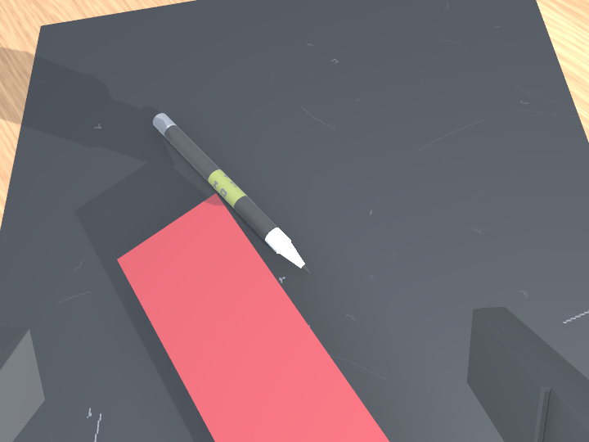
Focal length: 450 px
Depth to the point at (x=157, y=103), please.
282 mm
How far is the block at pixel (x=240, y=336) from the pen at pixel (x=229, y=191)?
83 mm
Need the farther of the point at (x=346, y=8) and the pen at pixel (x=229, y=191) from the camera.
The point at (x=346, y=8)
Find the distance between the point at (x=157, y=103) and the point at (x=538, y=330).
245 mm
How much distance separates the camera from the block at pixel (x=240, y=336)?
189 mm
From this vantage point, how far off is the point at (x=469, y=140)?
243 mm
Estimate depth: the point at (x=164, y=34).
303 mm
